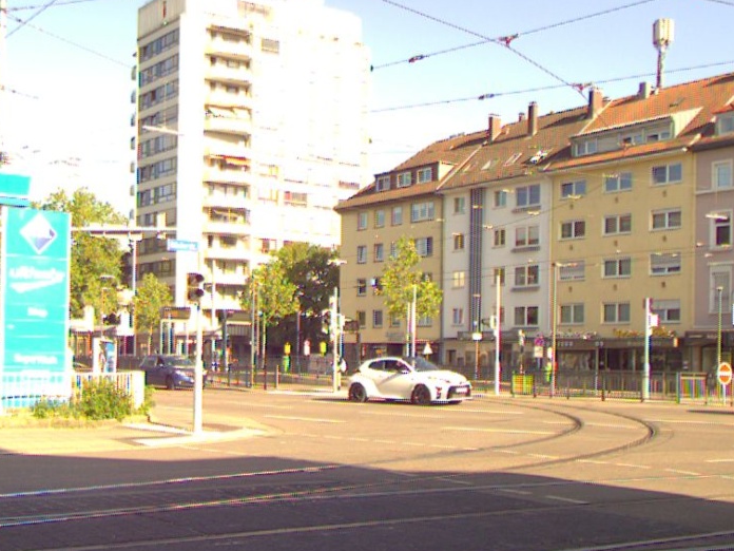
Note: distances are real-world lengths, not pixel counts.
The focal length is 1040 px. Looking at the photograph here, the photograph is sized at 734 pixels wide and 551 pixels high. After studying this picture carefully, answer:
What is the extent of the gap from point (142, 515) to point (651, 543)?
3.83m

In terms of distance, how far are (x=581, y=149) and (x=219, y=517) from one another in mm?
69034

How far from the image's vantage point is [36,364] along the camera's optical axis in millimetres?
18935

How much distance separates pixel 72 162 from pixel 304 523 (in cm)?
2645

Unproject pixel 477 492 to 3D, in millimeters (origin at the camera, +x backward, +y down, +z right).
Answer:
(-10145, 1990, 1012)

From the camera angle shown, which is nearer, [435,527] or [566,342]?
[435,527]

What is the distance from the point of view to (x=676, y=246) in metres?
69.0

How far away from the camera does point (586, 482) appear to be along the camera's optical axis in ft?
37.7

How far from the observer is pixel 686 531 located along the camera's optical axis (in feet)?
27.8

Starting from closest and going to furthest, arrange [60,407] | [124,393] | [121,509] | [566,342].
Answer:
[121,509] → [60,407] → [124,393] → [566,342]

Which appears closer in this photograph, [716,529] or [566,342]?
[716,529]

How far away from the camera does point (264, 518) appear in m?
8.06

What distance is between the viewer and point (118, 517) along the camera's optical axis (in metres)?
7.86

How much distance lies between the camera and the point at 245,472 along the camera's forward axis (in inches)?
439

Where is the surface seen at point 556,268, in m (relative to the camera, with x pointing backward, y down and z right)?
(-75.83, -0.31, 12.68)

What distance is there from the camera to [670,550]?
7.60 meters

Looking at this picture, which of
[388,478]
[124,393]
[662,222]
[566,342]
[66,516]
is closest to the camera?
[66,516]

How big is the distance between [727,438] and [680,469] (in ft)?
17.1

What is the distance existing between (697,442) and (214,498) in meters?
9.96

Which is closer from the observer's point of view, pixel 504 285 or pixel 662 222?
pixel 662 222

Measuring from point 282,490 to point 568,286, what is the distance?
66345 mm

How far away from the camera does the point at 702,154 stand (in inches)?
2679

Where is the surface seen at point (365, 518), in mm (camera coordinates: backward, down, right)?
(-8435, 1890, -35)
